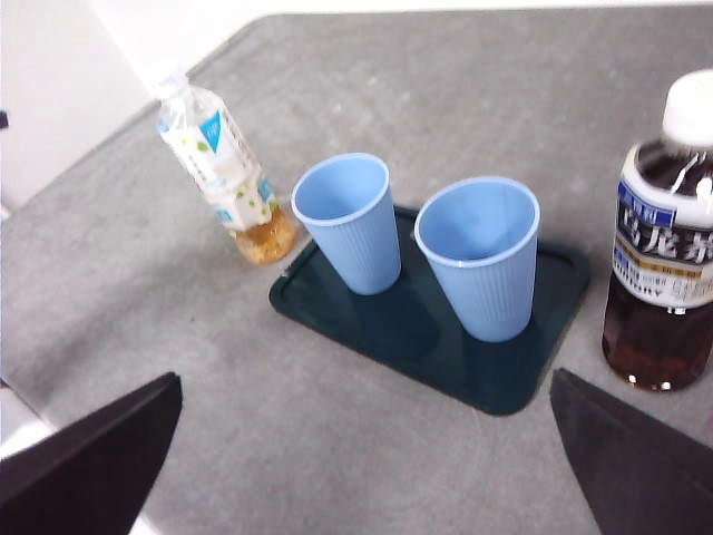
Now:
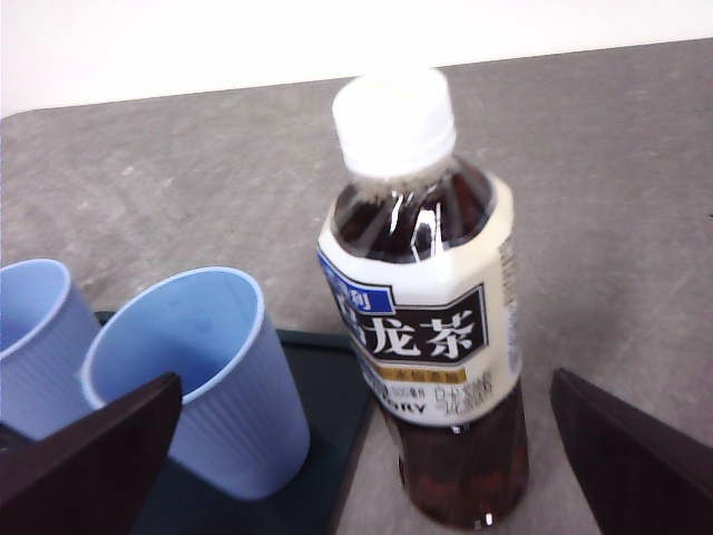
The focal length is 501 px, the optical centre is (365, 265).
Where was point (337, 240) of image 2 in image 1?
[641, 176]
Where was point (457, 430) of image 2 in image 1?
[678, 311]
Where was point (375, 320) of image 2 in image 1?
[654, 231]
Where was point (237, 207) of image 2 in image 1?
[469, 127]
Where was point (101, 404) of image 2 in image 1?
[437, 256]
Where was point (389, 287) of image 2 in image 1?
[674, 211]
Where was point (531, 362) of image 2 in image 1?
out of view
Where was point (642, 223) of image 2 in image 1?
out of view
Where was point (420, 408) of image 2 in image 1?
[657, 292]
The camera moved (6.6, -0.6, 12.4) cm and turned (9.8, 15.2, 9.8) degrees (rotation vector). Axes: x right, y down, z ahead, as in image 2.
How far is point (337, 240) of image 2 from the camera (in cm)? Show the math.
In image 1: (641, 176)
Lens distortion: small
Without the rotation = (641, 176) rotated by (-9.8, -15.2, -9.8) degrees = (474, 237)
Shift in x = 474 − 337 = 137 px
Pixels from centre = 474 − 365 = 109 px
Depth = (focal length × move right − pixels from centre × move ahead) / shift = (501 × 6.6 − 109 × 12.4) / 137 = (3306.6 − 1351.6) / 137 = 1955 / 137 = 14.3 cm
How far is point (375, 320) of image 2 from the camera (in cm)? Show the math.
In image 1: (654, 231)
Lens distortion: small
Without the rotation = (654, 231) rotated by (-9.8, -15.2, -9.8) degrees = (495, 283)
Shift in x = 495 − 375 = 120 px
Pixels from centre = 495 − 365 = 130 px
Depth = (focal length × move right − pixels from centre × move ahead) / shift = (501 × 6.6 − 130 × 12.4) / 120 = (3306.6 − 1612) / 120 = 1694.6 / 120 = 14.1 cm
